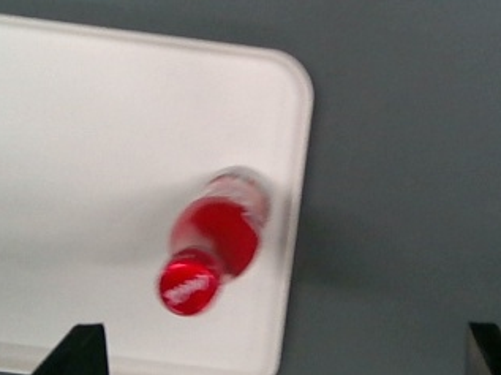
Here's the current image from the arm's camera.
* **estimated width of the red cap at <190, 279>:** 1.0 in
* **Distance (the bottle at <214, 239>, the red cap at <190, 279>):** 1.6 in
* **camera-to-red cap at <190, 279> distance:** 10.8 in
